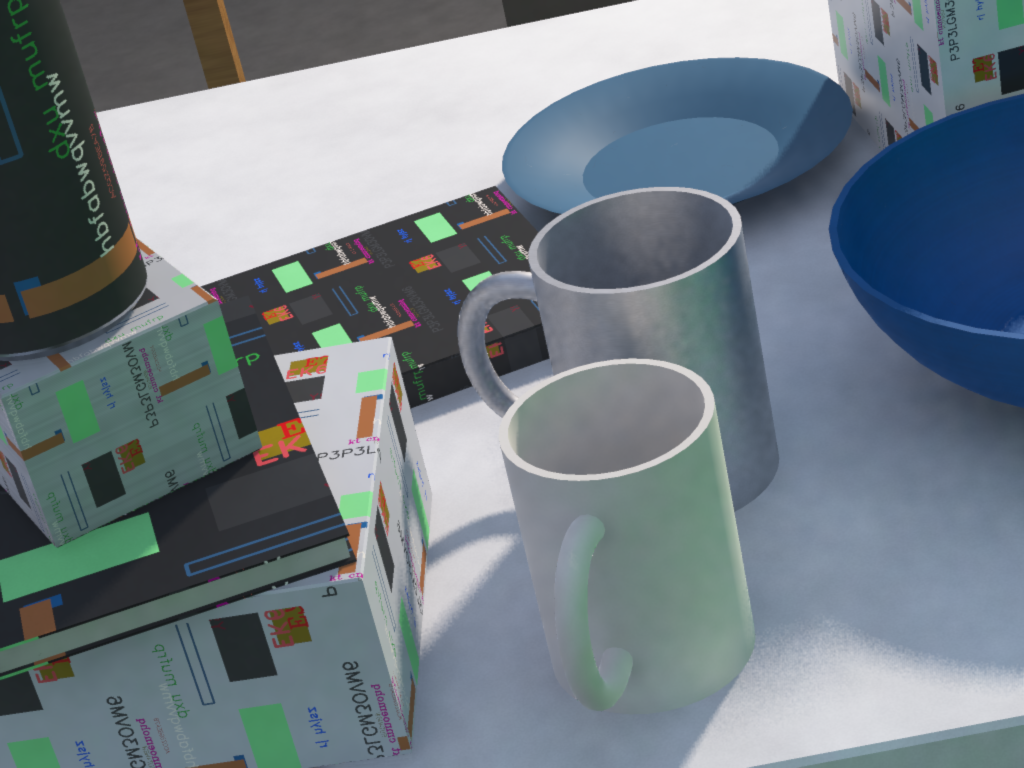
- the surface at 742,509 camera distance: 80.5 cm
- depth to the surface at 706,198: 80.1 cm
- depth to the surface at 321,445: 76.0 cm
- camera-to-plate @ 679,132 distance: 107.0 cm
- distance camera to the surface at 412,103: 117.2 cm
